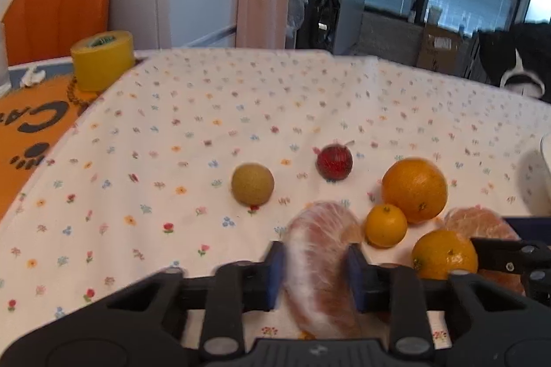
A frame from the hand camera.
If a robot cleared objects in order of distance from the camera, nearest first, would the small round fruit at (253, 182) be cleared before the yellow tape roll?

yes

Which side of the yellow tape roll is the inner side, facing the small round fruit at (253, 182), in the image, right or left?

right

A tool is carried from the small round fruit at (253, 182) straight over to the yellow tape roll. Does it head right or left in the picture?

left

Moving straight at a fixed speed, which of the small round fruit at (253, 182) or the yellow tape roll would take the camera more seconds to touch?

the yellow tape roll

